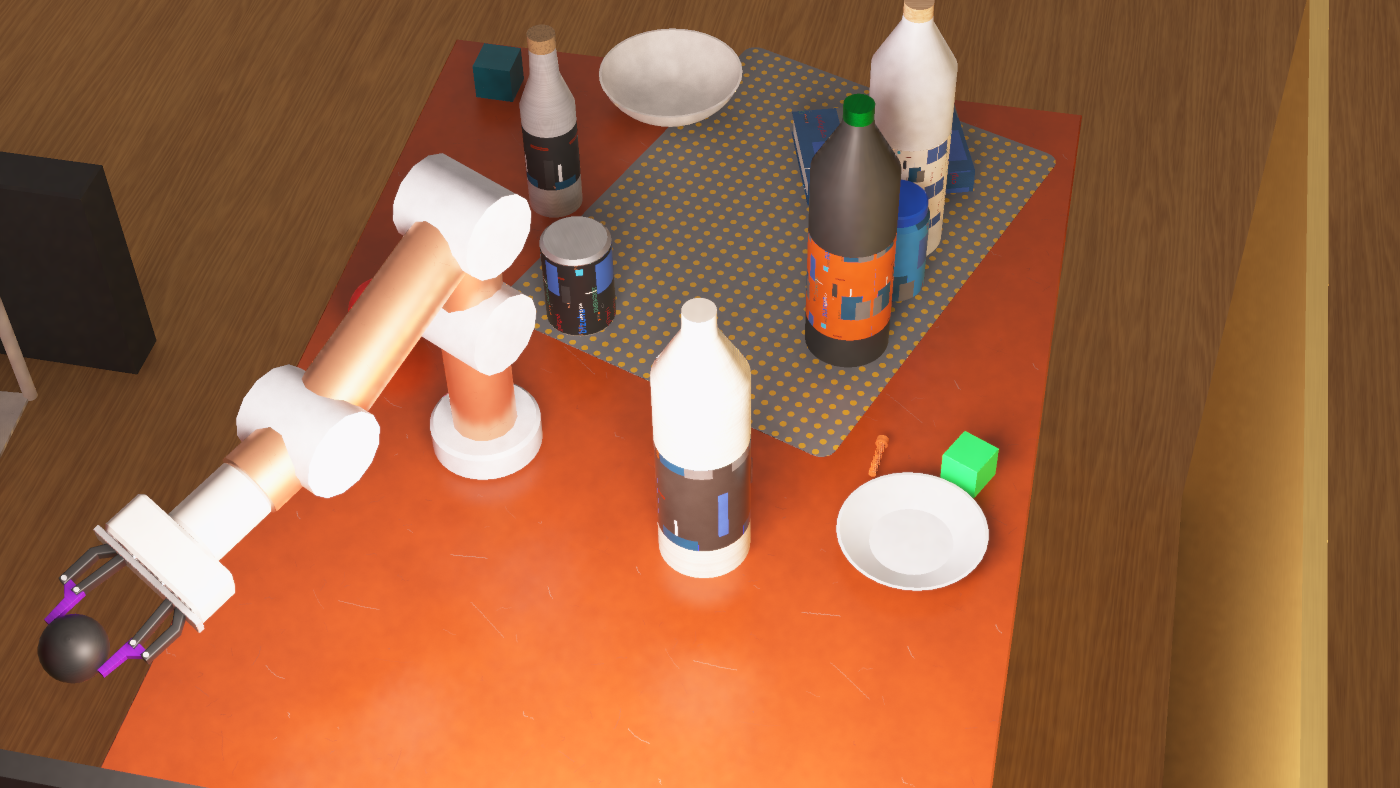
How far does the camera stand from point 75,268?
9.257 feet

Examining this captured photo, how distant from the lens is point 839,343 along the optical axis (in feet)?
6.651

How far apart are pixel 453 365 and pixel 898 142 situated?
1.715ft

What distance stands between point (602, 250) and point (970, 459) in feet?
1.412

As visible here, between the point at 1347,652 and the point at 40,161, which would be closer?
the point at 1347,652

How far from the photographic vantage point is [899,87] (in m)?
1.991

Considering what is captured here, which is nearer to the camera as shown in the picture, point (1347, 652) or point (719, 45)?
point (719, 45)

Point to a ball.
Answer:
(73,648)

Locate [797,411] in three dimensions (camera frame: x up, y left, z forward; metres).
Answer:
(-0.018, -0.099, 2.010)

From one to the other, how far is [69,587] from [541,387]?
1.843 ft

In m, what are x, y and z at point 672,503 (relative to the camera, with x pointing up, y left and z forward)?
(-0.100, 0.025, 1.803)

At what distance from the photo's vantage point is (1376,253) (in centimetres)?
311.0

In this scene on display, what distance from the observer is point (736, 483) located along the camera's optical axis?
1787 mm

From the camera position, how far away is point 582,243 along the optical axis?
2024 mm

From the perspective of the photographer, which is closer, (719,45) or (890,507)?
(890,507)

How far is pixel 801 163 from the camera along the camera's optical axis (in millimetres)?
2260

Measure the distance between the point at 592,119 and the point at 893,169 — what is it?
55.2 centimetres

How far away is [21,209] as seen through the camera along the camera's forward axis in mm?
2755
